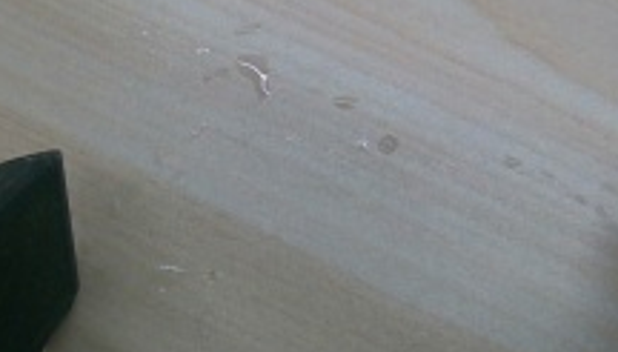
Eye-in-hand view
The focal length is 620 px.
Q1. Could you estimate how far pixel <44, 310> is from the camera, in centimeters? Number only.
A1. 7.8

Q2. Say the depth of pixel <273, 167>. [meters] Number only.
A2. 0.106

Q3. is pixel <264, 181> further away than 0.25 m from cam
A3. No.

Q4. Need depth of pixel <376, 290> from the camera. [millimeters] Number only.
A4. 97

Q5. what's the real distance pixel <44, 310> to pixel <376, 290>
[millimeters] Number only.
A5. 47

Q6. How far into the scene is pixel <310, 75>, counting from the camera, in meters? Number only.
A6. 0.113

